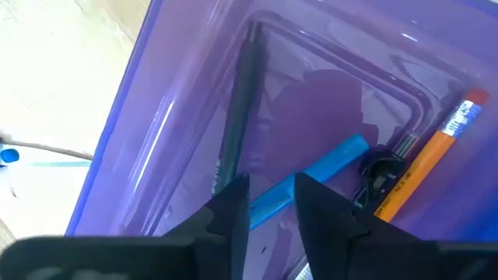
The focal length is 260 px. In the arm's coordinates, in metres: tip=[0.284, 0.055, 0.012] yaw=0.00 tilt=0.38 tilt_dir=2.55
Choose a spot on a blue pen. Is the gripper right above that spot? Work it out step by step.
Blue pen: pixel (275, 199)
Going straight down, the gripper lands at: (285, 169)
Offset right in the picture: about 0.000 m
Offset up in the picture: about -0.010 m
Picture right, in the arm's axes = (cos(yaw), sin(yaw)) = (cos(0.00), sin(0.00)) = (1.000, 0.000)
Picture up, in the arm's axes = (-sin(yaw), cos(yaw)) = (0.000, 1.000)
Move = offset right * picture right + offset up * picture up = 0.000 * (1.000, 0.000) + (-0.010) * (0.000, 1.000) = (0.000, -0.010) m
Target = tip + move = (0.284, 0.055) + (0.000, -0.010) = (0.284, 0.045) m
Length of the move = sqrt(0.000^2 + (-0.010)^2) = 0.010 m
Lined up (within 0.02 m)? 0.010 < 0.02, so yes
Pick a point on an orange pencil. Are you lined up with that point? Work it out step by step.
Orange pencil: pixel (468, 109)
Going straight down, the gripper lands at: (285, 169)
Offset right in the picture: about 0.077 m
Offset up in the picture: about 0.031 m
Picture right, in the arm's axes = (cos(yaw), sin(yaw)) = (cos(0.00), sin(0.00)) = (1.000, 0.000)
Picture up, in the arm's axes = (-sin(yaw), cos(yaw)) = (0.000, 1.000)
Move = offset right * picture right + offset up * picture up = 0.077 * (1.000, 0.000) + 0.031 * (0.000, 1.000) = (0.077, 0.031) m
Target = tip + move = (0.284, 0.055) + (0.077, 0.031) = (0.361, 0.086) m
Length of the move = sqrt(0.077^2 + 0.031^2) = 0.083 m
Lined up (within 0.02 m)? 0.083 >= 0.02, so no
